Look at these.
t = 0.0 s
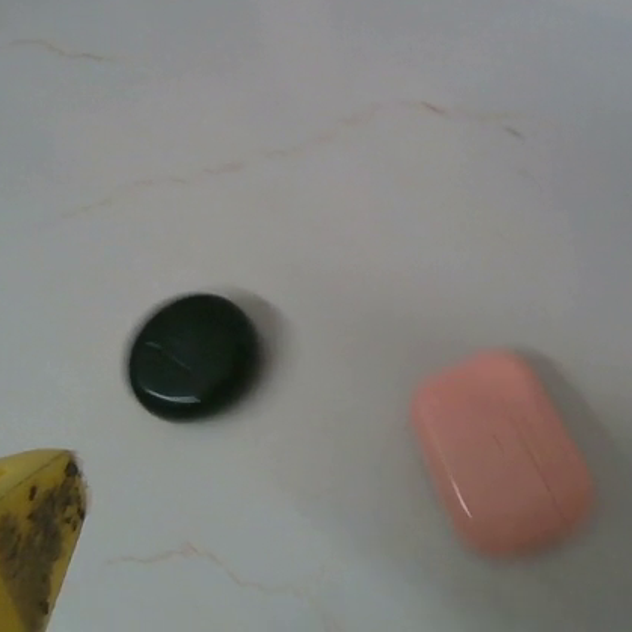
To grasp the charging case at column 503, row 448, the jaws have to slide right.
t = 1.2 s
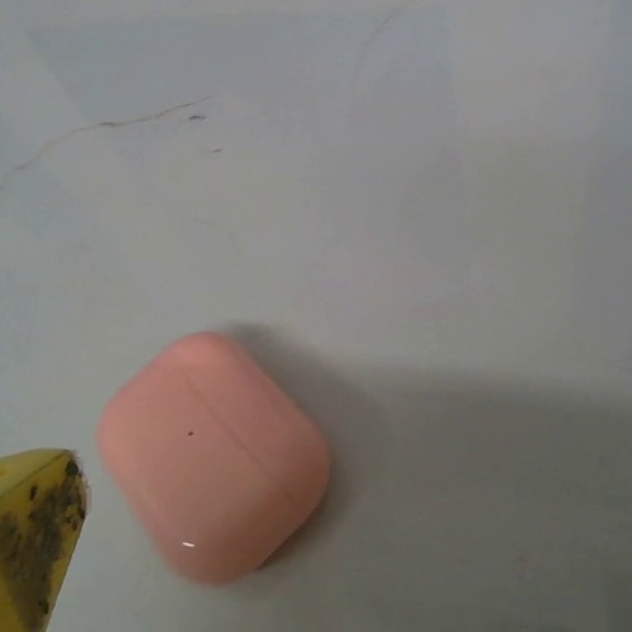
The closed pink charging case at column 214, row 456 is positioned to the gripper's left.
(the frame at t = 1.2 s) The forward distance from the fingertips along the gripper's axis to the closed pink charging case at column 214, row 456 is 0.033 m.
